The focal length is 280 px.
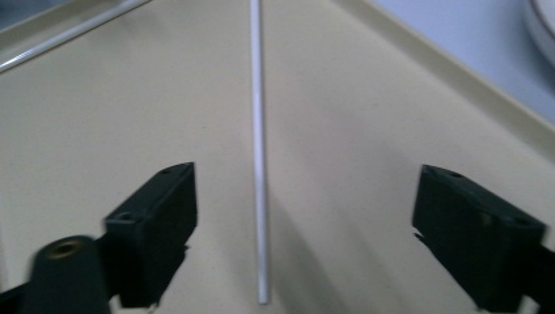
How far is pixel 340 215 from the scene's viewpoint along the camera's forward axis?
13.9cm

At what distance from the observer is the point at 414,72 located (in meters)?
0.171

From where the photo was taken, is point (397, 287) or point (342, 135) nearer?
point (397, 287)

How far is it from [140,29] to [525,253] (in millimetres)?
254

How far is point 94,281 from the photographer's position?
0.170 ft

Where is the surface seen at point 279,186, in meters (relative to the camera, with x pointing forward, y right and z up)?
(0.149, 0.002, -0.015)

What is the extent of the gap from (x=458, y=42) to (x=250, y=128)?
0.144 m

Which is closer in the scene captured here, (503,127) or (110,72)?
(503,127)

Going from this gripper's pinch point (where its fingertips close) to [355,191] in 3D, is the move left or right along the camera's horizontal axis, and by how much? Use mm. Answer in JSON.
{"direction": "right", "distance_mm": 31}

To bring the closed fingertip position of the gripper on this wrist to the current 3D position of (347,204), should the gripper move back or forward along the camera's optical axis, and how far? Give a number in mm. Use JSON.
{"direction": "forward", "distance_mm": 28}

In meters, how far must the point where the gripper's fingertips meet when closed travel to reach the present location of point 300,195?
0.035

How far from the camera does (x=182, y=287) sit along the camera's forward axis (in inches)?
5.21

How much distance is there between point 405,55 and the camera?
17.6 cm

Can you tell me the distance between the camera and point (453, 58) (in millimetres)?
159

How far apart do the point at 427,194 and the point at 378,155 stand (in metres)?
0.062

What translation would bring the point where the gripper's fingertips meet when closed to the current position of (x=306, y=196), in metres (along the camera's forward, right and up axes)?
(0.033, 0.007, -0.012)

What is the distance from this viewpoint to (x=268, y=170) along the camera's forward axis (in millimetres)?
154

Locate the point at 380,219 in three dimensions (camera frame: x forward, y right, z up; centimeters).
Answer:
(13.6, 5.0, -2.9)

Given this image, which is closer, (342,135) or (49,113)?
(342,135)

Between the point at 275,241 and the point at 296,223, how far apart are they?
13 mm

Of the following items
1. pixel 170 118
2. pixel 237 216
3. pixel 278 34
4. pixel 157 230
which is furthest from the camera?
pixel 278 34

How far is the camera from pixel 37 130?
0.609 ft

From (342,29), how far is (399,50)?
41 millimetres

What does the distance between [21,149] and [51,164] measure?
0.092 ft

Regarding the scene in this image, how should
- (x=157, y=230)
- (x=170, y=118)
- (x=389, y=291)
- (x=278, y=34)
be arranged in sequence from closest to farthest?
(x=157, y=230) → (x=389, y=291) → (x=170, y=118) → (x=278, y=34)

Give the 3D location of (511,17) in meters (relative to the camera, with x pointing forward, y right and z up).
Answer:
(0.184, 0.153, 0.092)

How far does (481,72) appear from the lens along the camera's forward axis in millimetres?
168
